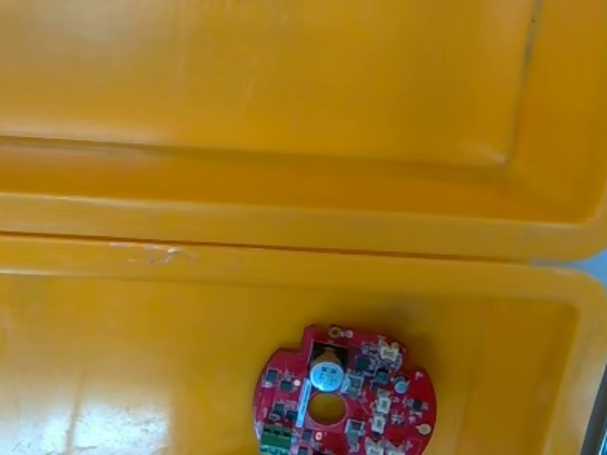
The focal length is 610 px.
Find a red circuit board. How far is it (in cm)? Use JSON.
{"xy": [381, 394], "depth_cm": 29.6}
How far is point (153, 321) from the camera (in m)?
0.29
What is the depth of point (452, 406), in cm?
31.4
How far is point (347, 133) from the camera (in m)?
0.27
